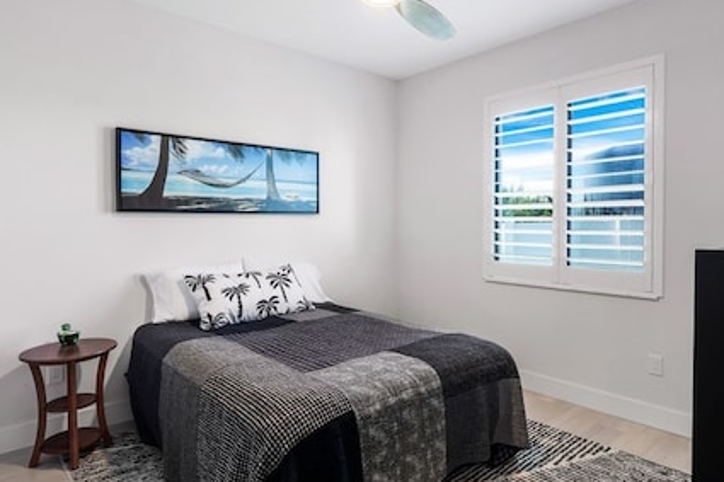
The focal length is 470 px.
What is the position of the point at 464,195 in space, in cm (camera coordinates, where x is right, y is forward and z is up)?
(86, 390, 39)

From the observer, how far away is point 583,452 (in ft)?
8.22

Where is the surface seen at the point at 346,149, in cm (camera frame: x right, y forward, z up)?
(-13, 415, 81)

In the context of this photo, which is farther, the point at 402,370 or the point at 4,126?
the point at 4,126

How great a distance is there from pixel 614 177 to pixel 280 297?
2302 millimetres

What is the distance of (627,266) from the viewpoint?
2.88 m

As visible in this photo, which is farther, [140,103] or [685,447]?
[140,103]

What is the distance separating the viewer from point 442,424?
2074 mm

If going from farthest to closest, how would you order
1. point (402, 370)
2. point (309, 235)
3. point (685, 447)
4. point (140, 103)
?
point (309, 235) → point (140, 103) → point (685, 447) → point (402, 370)

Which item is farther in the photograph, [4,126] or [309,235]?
[309,235]

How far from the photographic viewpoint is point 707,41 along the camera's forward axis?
2.53 metres

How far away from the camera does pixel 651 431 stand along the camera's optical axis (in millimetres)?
2725

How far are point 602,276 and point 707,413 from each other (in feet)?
7.97

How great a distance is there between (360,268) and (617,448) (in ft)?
7.94

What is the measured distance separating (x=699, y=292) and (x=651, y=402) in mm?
2493

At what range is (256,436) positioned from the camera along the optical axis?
64.7 inches

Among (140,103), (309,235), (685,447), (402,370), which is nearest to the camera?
(402,370)

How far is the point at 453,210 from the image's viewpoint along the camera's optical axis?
3994 millimetres

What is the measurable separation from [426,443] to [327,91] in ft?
9.72

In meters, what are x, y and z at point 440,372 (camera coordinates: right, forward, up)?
(0.36, 2.12, -0.59)

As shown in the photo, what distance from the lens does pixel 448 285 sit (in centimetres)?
406

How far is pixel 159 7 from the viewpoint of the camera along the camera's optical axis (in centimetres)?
307

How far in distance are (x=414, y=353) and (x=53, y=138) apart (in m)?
2.36
